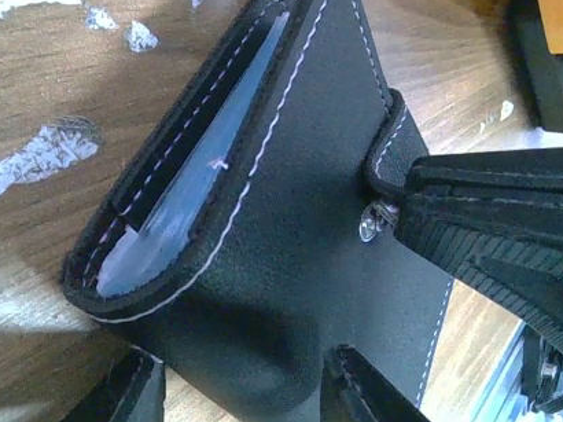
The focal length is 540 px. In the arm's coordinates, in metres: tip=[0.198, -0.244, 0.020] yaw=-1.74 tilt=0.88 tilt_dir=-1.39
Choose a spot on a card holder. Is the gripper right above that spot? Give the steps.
Card holder: at (271, 281)
Spot straight below the gripper: (241, 380)
Error right in the picture ≈ 0.000 m
Error up in the picture ≈ 0.020 m
Picture right, in the arm's axes = (cos(yaw), sin(yaw)) = (cos(-1.74), sin(-1.74)) = (-0.168, -0.986)
Picture up, in the arm's axes = (-sin(yaw), cos(yaw)) = (0.986, -0.168)
Move = error right × picture right + error up × picture up = 0.000 × (-0.168, -0.986) + 0.020 × (0.986, -0.168) = (0.020, -0.003) m
Target = tip + move = (0.198, -0.244) + (0.020, -0.003) = (0.218, -0.247) m
Distance to move = √(0.020² + (-0.003)²) = 0.02022 m
Lined up (within 0.02 m)? 0.02022 ≥ 0.02, so no
